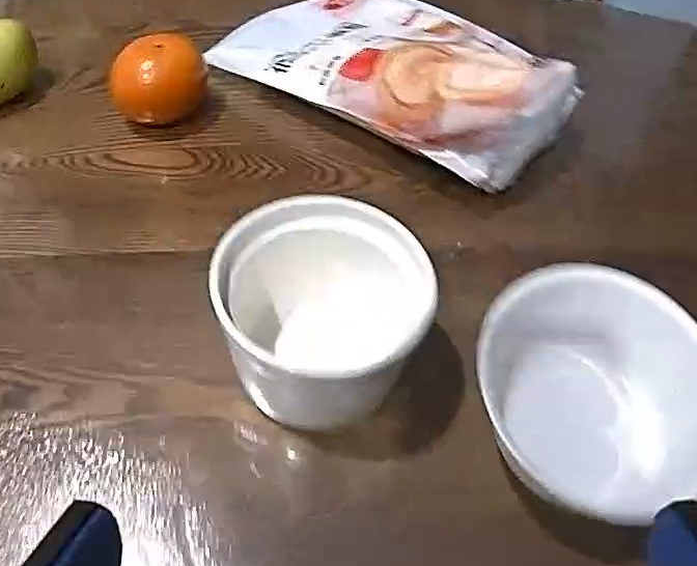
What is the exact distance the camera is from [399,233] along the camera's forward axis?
10.17 inches

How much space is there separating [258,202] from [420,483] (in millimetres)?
179

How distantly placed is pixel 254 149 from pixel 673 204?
0.905 ft

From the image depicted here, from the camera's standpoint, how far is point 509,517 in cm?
25.2

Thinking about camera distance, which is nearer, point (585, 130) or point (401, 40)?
point (401, 40)

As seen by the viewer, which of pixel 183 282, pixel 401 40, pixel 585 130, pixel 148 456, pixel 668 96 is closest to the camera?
pixel 148 456

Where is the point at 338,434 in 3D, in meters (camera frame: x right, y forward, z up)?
(-0.005, 0.271, -0.066)

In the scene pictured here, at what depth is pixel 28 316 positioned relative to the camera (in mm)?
294

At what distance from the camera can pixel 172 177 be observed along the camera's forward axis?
0.360 meters

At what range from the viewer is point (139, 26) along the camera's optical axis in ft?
1.533

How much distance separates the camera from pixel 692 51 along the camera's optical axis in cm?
54.0

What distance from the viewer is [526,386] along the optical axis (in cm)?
28.3

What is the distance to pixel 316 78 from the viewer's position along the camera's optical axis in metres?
0.385

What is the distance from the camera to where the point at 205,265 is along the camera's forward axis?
1.057ft

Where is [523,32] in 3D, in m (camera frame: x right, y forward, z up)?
(0.148, 0.508, 0.219)

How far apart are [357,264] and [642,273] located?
18.2cm

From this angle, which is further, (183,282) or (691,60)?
(691,60)

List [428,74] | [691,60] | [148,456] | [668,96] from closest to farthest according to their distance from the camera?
1. [148,456]
2. [428,74]
3. [668,96]
4. [691,60]

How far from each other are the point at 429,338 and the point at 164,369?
5.00 inches

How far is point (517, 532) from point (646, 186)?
0.860 ft

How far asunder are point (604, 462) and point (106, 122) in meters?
0.356

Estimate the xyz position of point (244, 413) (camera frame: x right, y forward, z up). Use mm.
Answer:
(-46, 273, -57)
